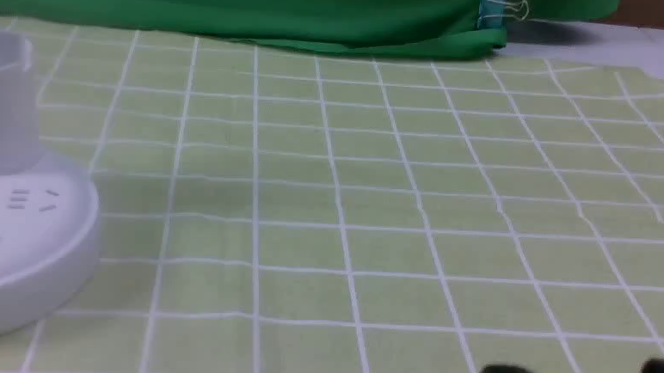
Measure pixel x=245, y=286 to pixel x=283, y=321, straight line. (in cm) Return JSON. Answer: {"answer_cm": 2.9}
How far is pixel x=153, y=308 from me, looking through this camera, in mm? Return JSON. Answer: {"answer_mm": 347}
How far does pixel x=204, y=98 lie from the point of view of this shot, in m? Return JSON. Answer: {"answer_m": 0.533}
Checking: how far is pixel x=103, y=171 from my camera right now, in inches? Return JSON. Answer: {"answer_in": 17.2}
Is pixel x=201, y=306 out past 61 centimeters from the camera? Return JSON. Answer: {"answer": false}
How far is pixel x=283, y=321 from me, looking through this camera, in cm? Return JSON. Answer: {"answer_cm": 35.3}
